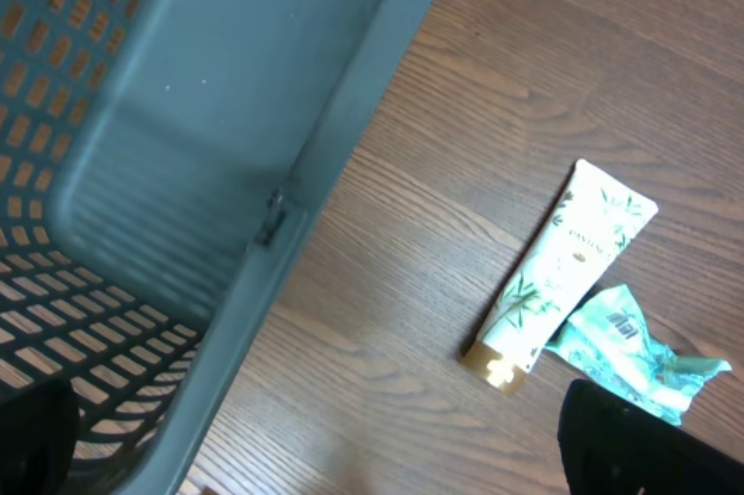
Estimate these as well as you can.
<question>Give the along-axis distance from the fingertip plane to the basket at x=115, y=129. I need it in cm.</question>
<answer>39.6 cm</answer>
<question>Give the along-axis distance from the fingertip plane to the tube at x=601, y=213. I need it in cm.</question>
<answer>29.2 cm</answer>
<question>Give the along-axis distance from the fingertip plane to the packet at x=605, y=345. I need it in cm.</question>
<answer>23.2 cm</answer>
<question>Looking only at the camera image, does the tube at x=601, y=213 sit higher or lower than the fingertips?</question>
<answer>higher</answer>
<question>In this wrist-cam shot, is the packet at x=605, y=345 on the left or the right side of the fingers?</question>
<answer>right</answer>
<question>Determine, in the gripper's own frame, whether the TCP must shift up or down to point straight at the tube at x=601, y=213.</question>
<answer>down</answer>
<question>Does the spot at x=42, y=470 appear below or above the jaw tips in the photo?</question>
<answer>below</answer>
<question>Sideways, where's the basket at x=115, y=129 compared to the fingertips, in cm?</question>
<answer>20.1 cm to the left</answer>
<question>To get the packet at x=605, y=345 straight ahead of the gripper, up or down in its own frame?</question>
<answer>down</answer>
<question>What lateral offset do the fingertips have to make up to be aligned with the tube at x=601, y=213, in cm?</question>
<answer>24.9 cm to the right</answer>
